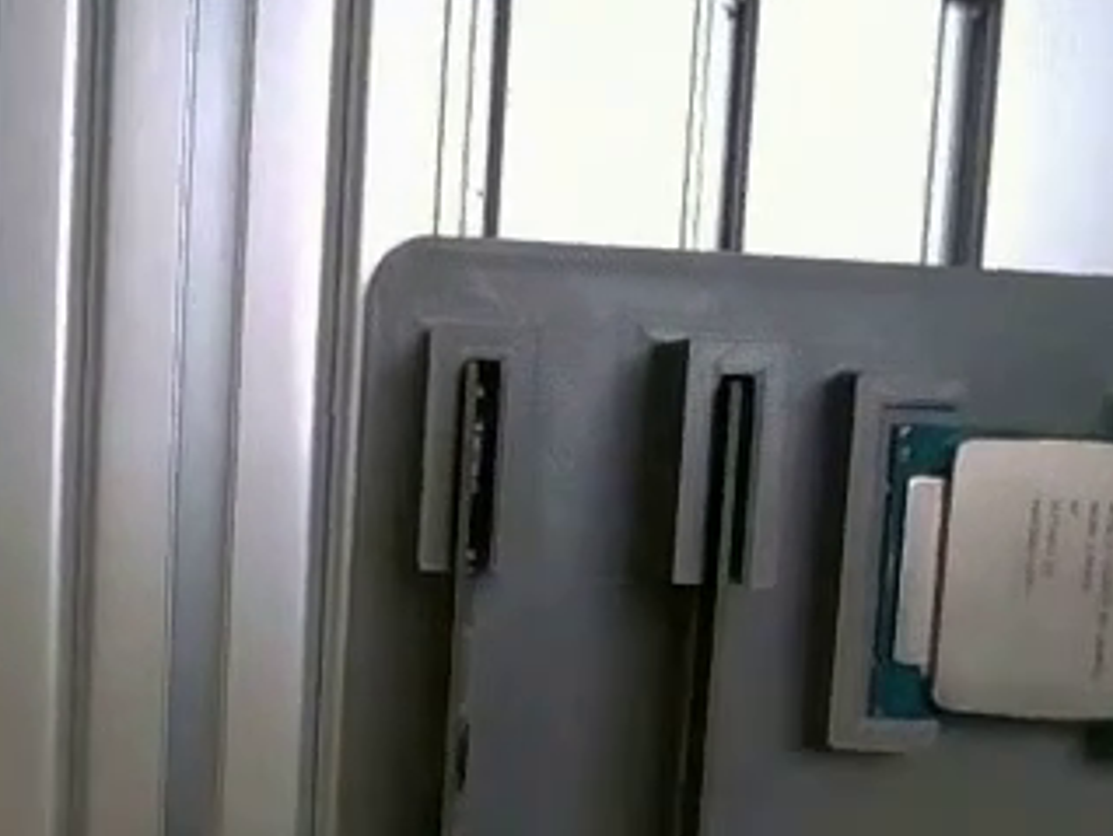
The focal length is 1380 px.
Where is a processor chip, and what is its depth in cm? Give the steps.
Position in the image: (1058, 606)
Edges: (1050, 718), (1077, 443)
Apparent size = √((1077 - 1050)² + (718 - 443)²) = 276 px
Physical size ≈ 4.1 cm
Depth = focal length × physical size / apparent size = 1380 × 4.1 / 276 = 20.5 cm
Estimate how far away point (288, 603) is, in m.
0.224
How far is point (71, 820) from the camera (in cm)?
22.7
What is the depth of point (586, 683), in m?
0.218
